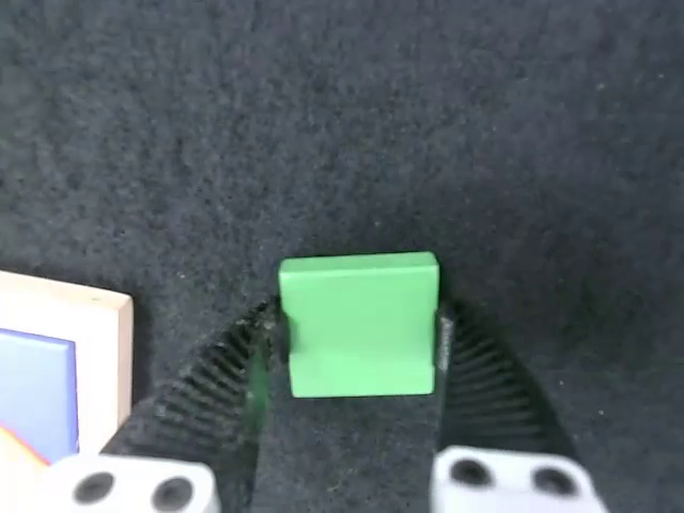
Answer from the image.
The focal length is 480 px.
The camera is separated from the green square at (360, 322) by 11 cm.
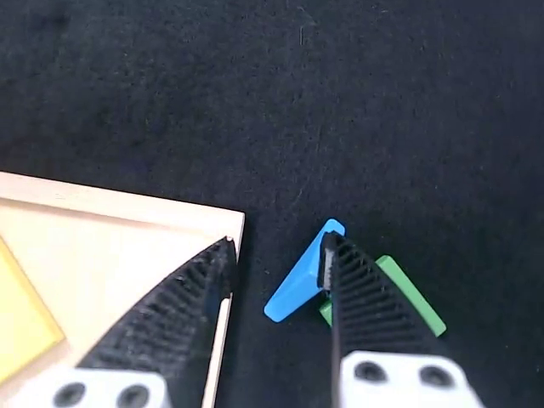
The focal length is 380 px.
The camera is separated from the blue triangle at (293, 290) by 15 cm.
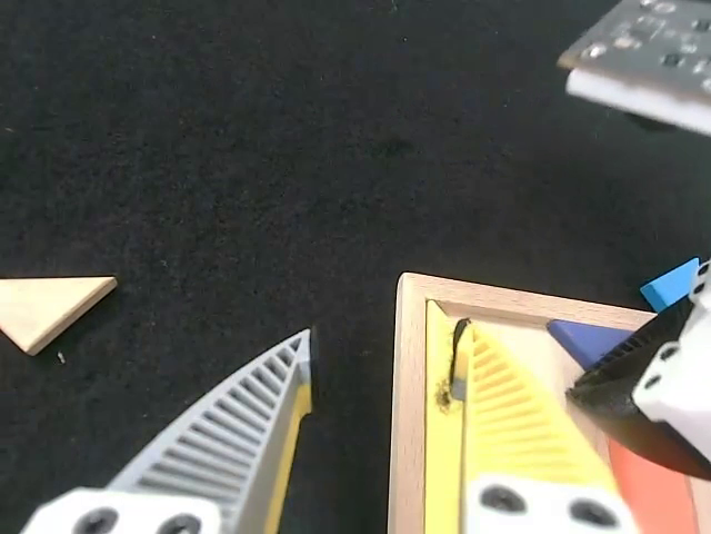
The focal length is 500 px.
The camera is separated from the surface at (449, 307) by 20 cm.
